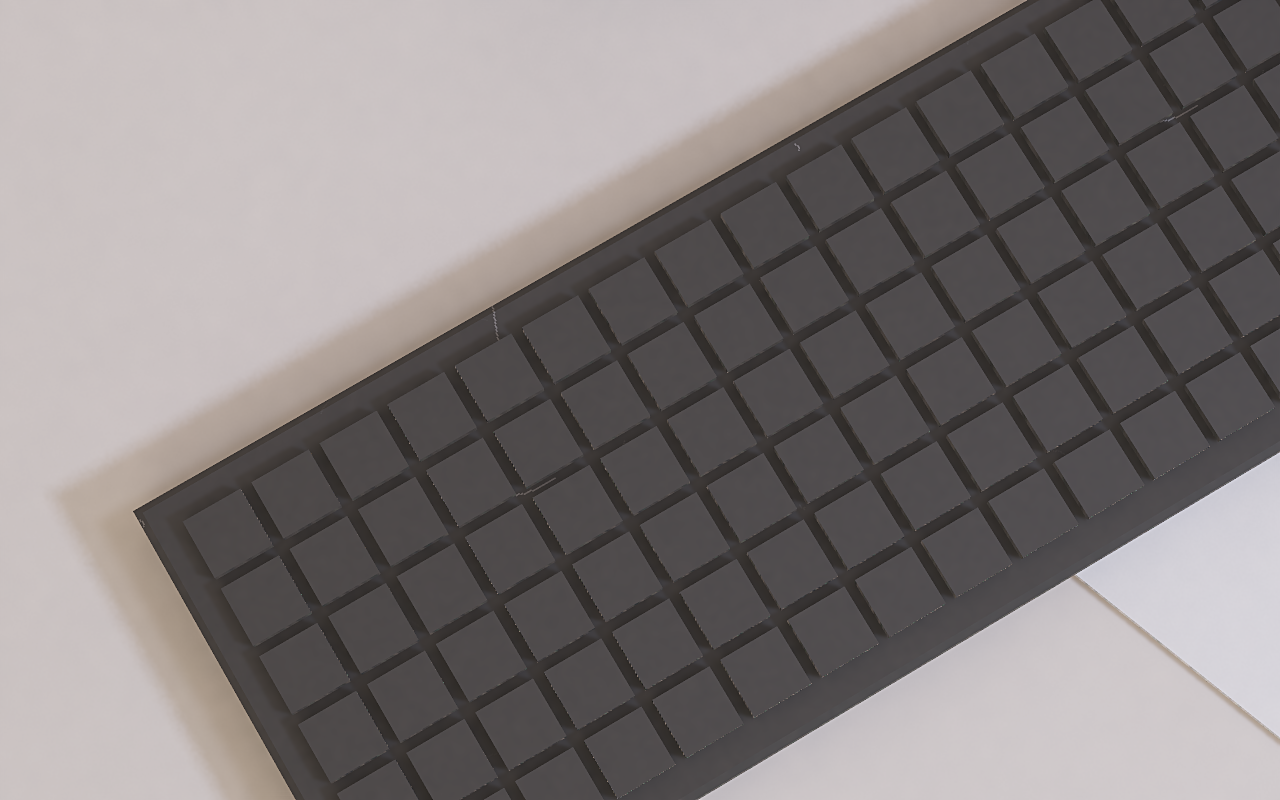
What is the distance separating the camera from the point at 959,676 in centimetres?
70.5

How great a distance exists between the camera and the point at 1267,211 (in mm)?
709

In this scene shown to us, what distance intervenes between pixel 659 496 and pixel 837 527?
0.144 feet

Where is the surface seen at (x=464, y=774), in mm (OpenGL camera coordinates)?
(-42, -89, -681)

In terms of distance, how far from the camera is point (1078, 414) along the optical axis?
698mm

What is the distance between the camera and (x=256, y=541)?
0.691 meters

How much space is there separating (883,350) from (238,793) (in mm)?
192

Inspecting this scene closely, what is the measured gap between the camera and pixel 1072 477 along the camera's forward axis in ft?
2.282

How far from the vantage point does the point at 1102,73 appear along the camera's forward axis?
0.718 m

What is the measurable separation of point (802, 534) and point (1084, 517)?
6.9cm

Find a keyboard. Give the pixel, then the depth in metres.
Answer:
(771, 429), 0.697 metres

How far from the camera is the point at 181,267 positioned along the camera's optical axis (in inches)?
28.49

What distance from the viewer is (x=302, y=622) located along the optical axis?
2.265 ft

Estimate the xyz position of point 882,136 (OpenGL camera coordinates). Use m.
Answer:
(0.060, 0.066, -0.712)

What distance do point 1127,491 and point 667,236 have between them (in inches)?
5.08

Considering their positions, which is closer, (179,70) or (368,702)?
(368,702)

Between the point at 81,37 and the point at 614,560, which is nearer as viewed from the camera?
the point at 614,560
